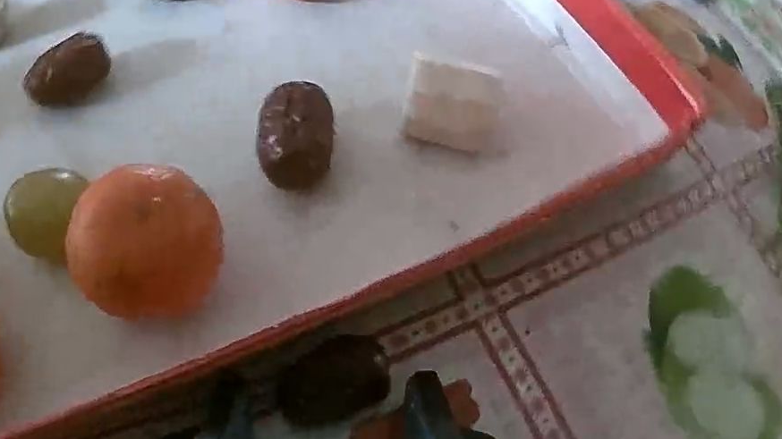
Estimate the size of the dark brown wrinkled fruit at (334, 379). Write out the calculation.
Real span ≈ 2.7 cm
Edges: (278, 406), (386, 355)
Apparent span = √((386 − 278)² + (406 − 355)²) = 119 px
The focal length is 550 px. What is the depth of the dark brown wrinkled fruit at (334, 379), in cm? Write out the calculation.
Depth = focal length × real span ÷ apparent span = 550 × 2.7 ÷ 119 = 12.5 cm
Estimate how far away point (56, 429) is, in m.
0.10
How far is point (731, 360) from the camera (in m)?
0.14
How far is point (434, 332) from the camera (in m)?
0.14
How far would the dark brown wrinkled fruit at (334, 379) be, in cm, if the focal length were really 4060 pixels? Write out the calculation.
Depth = focal length × real span ÷ apparent span = 4060 × 2.7 ÷ 119 = 92.1 cm
